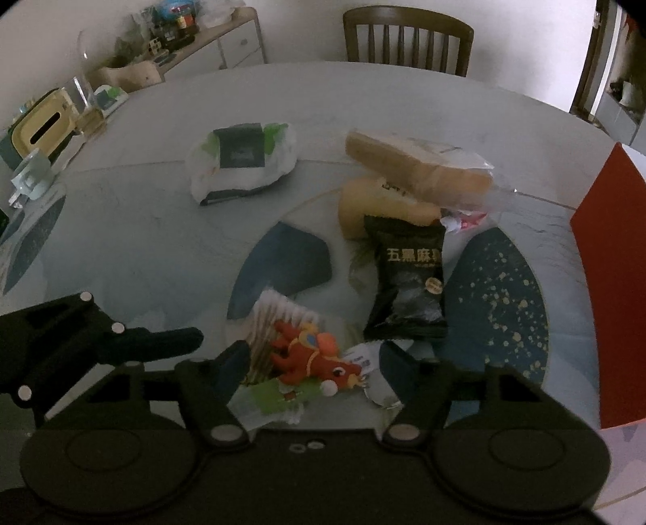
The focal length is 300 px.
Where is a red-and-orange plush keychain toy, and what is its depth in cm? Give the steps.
Pixel: (313, 352)
Opposite edges: (273, 346), (361, 372)
Apparent span = sqrt((361 - 273)^2 + (372 - 346)^2) = 92 px
True span ≈ 5.2 cm
Distance = focal length * true span / apparent span = 300 * 5.2 / 92 = 17.0 cm
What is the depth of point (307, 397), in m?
0.160
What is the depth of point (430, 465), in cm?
4.7
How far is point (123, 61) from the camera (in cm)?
50.3
